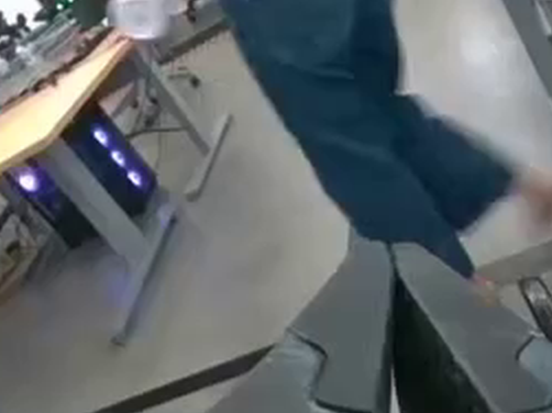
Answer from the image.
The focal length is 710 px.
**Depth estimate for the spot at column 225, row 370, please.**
185.8 centimeters.

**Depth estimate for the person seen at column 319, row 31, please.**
102.6 centimeters.

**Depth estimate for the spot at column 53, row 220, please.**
295.0 centimeters.

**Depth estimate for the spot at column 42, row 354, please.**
250.6 centimeters.

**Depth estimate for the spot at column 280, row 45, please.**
104.1 centimeters.

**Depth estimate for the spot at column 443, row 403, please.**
7.6 centimeters.

